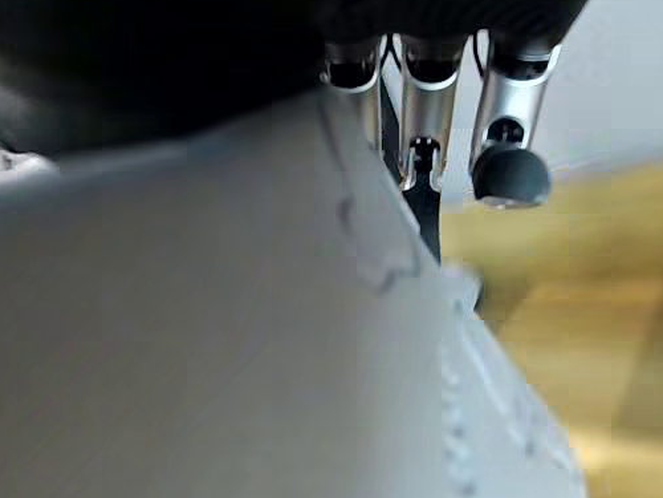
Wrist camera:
> Find the depth of the spot at pixel x=387, y=385.
About 0.053 m.
> Which is at a greater distance from the camera, the spot at pixel x=309, y=272 or the spot at pixel x=515, y=462?
The spot at pixel x=515, y=462.
> distance from camera to the spot at pixel x=375, y=173?
About 0.062 m.
> In this picture, how far from the camera is the spot at pixel x=442, y=85?
About 0.108 m.
